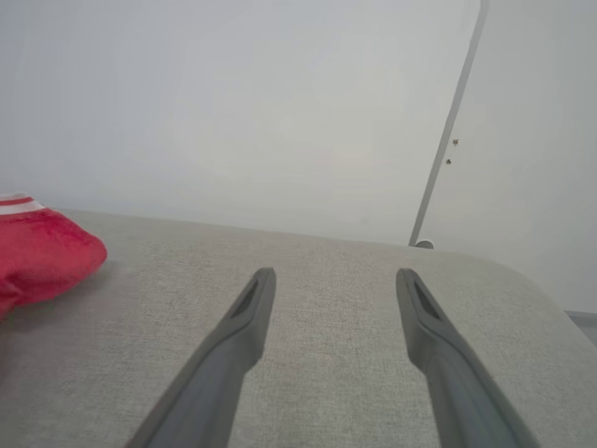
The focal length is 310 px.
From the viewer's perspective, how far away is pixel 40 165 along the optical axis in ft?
1.81

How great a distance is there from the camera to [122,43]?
459 mm

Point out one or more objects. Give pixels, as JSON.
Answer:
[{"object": "garment", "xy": [3, 249]}]

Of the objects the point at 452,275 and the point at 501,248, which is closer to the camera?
the point at 452,275

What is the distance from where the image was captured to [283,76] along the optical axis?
1.549ft

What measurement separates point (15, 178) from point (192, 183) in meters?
0.30

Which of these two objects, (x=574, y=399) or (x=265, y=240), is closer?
(x=574, y=399)

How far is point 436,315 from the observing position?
8.1 cm

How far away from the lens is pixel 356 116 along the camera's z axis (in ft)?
1.62

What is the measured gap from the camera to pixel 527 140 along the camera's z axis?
1.766ft

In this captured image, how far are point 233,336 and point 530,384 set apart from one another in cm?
26.8

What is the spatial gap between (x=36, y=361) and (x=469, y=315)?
35.5cm

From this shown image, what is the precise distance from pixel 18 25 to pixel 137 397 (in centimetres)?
54.8

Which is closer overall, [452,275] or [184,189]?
[452,275]

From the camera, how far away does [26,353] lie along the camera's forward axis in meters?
0.22

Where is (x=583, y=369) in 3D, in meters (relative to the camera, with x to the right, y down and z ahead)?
(0.259, 0.133, 0.246)

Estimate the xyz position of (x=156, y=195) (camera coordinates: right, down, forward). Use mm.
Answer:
(-250, -51, 573)

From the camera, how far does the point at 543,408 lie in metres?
0.21
